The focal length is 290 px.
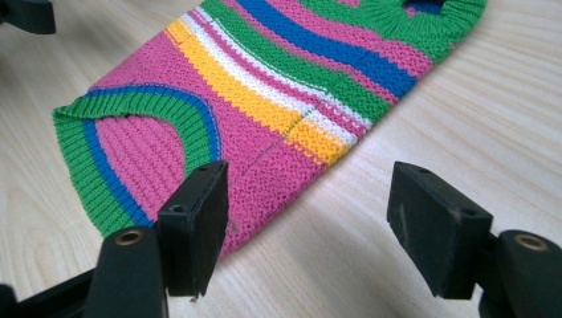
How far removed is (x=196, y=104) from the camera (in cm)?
17.0

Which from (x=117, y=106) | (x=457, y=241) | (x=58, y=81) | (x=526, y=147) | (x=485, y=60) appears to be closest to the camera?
(x=457, y=241)

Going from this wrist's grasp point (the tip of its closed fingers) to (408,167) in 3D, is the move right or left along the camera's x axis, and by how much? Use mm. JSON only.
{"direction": "right", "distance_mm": 31}

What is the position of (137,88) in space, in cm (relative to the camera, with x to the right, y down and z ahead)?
(-9.2, -4.7, 18.5)

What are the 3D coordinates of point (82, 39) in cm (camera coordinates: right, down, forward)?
(-16.3, -10.0, 23.6)

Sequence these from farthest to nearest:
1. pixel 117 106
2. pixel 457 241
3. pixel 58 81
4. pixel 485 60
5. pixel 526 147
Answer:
pixel 58 81 > pixel 117 106 > pixel 485 60 > pixel 526 147 > pixel 457 241

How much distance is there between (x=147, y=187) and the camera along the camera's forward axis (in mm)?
155

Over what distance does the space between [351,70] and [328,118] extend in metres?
0.032

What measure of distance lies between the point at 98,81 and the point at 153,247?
184 millimetres

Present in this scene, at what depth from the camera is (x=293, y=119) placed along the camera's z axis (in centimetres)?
14.7

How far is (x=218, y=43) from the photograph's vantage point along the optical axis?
187 millimetres

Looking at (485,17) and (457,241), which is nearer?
(457,241)

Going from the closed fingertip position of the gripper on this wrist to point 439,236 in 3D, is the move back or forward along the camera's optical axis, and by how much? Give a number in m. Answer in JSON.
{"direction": "back", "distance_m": 0.042}

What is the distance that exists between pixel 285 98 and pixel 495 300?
121mm

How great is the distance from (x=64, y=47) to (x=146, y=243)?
256 millimetres

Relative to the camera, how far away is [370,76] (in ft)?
0.491

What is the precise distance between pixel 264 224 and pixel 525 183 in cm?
11.0

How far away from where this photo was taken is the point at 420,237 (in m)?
0.078

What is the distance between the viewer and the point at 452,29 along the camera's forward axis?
0.148 m

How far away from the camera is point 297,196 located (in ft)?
0.447

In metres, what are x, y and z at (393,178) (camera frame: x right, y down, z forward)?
(0.037, 0.006, 0.094)

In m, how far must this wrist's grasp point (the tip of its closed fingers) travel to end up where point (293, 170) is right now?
0.023

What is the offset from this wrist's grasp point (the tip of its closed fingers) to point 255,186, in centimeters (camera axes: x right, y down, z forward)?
(-2.1, 0.4, 2.4)

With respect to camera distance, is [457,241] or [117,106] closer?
[457,241]

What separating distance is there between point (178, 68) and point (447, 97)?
157mm

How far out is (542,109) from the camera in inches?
5.01
